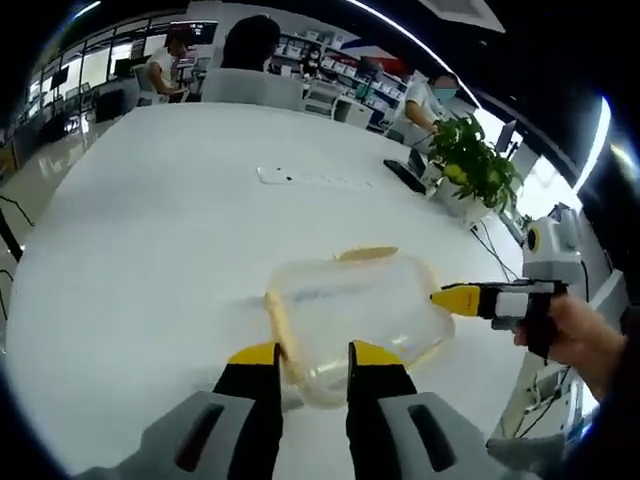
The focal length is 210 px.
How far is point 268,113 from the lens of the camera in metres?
0.66

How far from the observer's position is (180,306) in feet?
0.54

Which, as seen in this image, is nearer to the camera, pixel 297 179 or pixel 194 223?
pixel 194 223

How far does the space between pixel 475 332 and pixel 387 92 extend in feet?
18.08

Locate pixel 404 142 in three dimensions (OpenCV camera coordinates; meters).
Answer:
(0.608, -0.729, 1.254)

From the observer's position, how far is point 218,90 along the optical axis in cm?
62.0

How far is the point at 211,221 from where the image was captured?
0.25m

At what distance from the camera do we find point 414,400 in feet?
0.18

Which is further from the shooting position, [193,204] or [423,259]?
[423,259]

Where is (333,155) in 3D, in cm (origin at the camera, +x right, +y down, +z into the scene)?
(4.4, -24.9, 53.6)

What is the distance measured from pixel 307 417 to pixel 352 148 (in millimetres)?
705

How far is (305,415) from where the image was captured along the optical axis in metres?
0.14

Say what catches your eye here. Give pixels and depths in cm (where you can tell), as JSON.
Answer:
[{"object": "yellow latches", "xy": [280, 318]}, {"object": "white table", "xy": [170, 230], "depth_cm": 21.3}, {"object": "clear container", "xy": [363, 318]}]

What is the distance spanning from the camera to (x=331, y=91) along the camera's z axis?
2.38 m

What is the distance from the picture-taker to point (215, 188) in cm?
29.0

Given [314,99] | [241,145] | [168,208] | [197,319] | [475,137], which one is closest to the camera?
[197,319]

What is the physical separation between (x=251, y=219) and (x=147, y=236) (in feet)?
0.47

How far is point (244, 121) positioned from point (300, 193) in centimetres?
38.5
